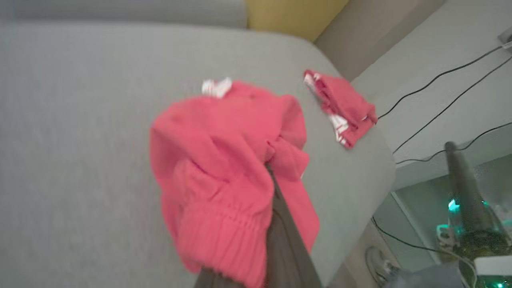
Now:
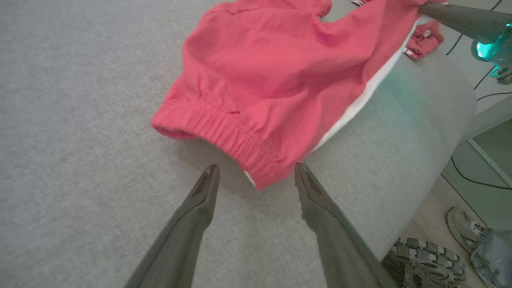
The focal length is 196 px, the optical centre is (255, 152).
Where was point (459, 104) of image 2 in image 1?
[377, 184]
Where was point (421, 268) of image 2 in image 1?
out of view
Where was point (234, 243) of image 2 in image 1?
out of view
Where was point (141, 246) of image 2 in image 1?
out of view
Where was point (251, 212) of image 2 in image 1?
out of view
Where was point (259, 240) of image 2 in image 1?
out of view
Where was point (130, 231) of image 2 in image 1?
out of view
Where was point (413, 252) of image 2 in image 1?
out of view
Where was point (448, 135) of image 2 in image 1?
[360, 219]
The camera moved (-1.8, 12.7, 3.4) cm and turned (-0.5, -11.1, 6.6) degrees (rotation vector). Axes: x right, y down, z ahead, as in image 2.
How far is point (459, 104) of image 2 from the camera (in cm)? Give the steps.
Match in image 1: (377, 184)
Lens distortion: too large to triangulate
Depth by eye ~ 35.5 cm
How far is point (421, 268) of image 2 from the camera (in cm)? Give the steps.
Match in image 1: out of view, so can't triangulate
Depth by eye ~ 41.1 cm
